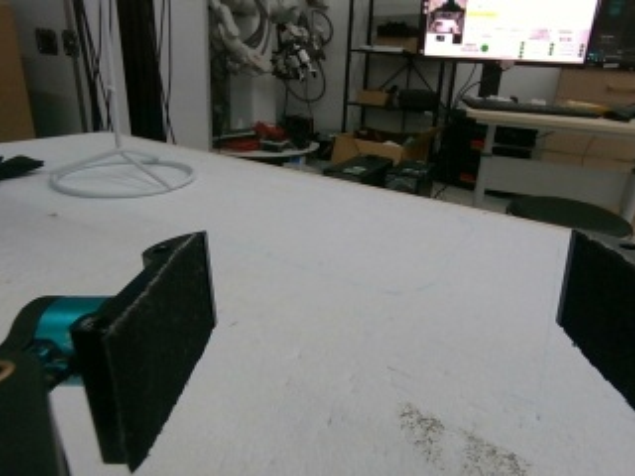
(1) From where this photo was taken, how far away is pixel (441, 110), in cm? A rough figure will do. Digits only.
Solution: 289
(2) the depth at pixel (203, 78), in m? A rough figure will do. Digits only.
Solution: 2.13
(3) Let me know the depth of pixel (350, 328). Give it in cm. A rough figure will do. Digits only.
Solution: 23
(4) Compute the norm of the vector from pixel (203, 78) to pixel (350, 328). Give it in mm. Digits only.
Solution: 2151
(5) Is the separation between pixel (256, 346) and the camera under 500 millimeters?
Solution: yes
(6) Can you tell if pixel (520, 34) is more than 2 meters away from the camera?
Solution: no
